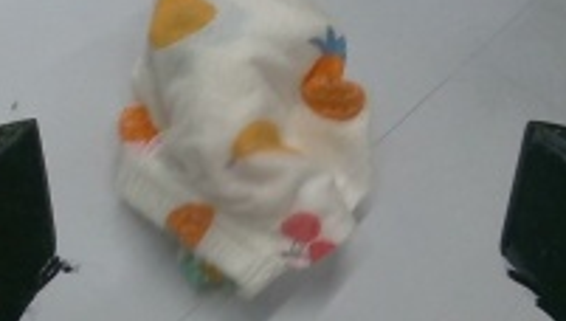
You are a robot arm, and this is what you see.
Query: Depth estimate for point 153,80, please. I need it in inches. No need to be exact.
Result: 10 inches
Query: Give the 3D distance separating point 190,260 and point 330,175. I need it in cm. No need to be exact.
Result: 6 centimeters
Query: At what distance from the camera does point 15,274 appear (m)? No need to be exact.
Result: 0.09 meters
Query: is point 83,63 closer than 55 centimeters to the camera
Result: yes
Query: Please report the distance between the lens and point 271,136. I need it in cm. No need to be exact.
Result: 23 centimeters
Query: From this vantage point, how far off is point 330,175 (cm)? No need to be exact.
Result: 24 centimeters
